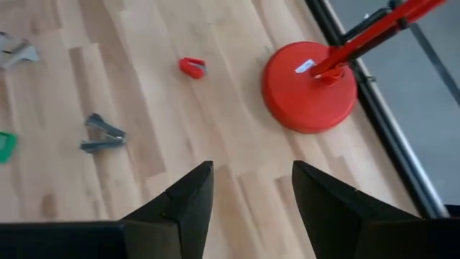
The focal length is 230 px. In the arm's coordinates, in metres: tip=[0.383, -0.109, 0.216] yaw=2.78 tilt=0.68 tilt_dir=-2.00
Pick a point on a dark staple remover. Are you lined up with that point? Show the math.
Dark staple remover: at (113, 135)
Going straight down, the gripper lands at: (233, 195)
Error right in the picture ≈ -0.163 m
Error up in the picture ≈ 0.075 m
Picture right, in the arm's axes = (cos(yaw), sin(yaw)) = (cos(2.78), sin(2.78)) = (-0.935, 0.354)
Picture up, in the arm's axes = (-sin(yaw), cos(yaw)) = (-0.354, -0.935)
Move = error right · picture right + error up · picture up = -0.163 · (-0.935, 0.354) + 0.075 · (-0.354, -0.935) = (0.126, -0.128) m
Goal = tip + move = (0.383, -0.109) + (0.126, -0.128) = (0.509, -0.237) m
Distance to move = √(0.126² + (-0.128)²) = 0.180 m
Lined up (within 0.02 m)? 0.180 ≥ 0.02, so no
